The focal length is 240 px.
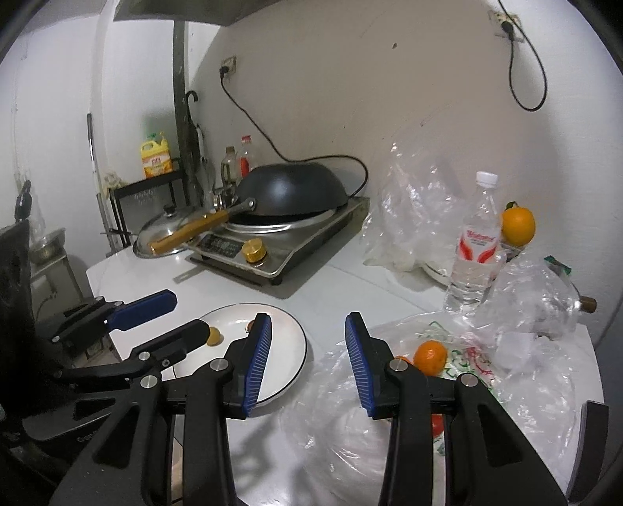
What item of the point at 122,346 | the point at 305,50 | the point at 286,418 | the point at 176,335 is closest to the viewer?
the point at 176,335

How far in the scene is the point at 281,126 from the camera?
2.462 ft

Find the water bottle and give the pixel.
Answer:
[474, 249]

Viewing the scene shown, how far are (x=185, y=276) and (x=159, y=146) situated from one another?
0.781m

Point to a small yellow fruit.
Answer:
(214, 335)

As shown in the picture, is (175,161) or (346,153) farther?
(175,161)

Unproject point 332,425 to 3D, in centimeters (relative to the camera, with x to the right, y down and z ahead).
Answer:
(2.3, 18.0, 20.6)

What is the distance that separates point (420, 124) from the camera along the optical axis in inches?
20.52

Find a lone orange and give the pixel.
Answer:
(518, 225)

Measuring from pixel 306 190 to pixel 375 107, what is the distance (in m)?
0.323

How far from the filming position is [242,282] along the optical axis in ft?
1.534

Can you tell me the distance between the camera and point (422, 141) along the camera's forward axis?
539mm

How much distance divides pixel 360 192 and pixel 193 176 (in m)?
0.805

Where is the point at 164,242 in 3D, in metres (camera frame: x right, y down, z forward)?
(-0.284, -0.021, 0.410)

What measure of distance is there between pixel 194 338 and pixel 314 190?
457 mm

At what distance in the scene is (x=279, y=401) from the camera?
0.776ft

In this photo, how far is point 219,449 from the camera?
4.2cm

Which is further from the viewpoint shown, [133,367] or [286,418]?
[286,418]

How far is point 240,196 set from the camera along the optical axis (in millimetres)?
556

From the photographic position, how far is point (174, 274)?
506 mm
